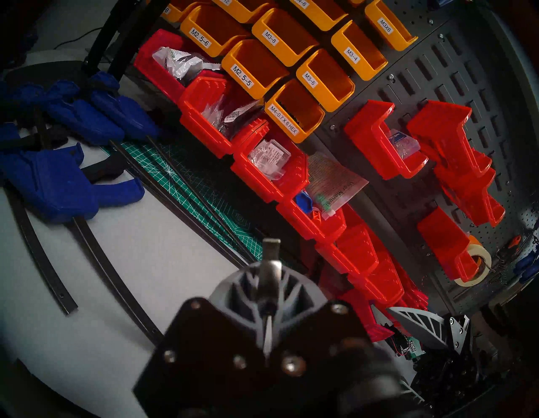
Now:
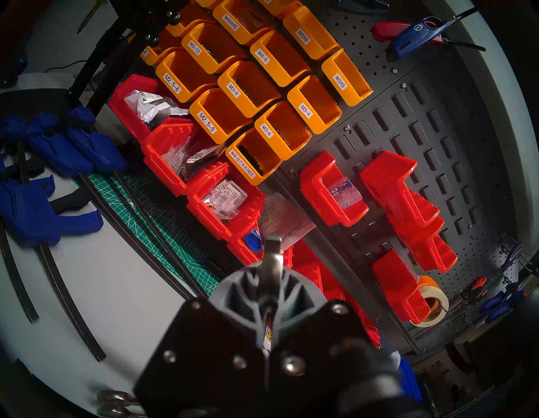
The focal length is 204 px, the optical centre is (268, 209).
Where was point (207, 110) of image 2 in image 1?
[242, 63]
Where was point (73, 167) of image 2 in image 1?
[102, 133]
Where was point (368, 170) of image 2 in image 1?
[416, 121]
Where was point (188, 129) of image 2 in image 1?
[222, 86]
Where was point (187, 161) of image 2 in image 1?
[224, 120]
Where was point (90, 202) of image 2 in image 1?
[125, 171]
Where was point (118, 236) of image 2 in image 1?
[162, 205]
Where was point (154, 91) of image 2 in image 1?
[180, 49]
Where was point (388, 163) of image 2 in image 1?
[439, 111]
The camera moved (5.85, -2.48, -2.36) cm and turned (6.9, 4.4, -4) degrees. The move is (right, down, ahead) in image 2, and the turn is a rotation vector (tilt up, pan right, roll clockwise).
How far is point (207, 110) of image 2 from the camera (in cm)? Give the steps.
In image 1: (242, 63)
Lens distortion: too large to triangulate
Estimated depth ≈ 39.5 cm
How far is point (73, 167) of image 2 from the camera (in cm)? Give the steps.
In image 1: (102, 133)
Lens distortion: too large to triangulate
Estimated depth ≈ 25.0 cm
